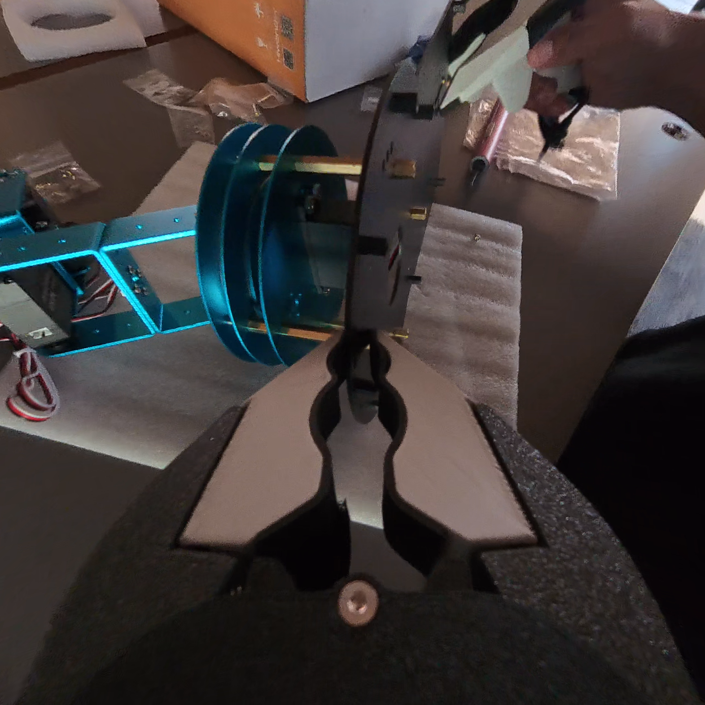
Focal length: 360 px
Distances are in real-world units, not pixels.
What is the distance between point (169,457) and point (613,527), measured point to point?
25.1 centimeters.

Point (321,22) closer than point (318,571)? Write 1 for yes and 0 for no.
0

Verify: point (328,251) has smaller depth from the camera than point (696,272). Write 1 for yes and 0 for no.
1

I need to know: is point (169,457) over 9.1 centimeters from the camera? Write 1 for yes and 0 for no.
1

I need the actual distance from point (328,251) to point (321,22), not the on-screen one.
32.7 centimeters.

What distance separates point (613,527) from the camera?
19.2 centimeters.

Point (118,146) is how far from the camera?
33.9 centimeters.

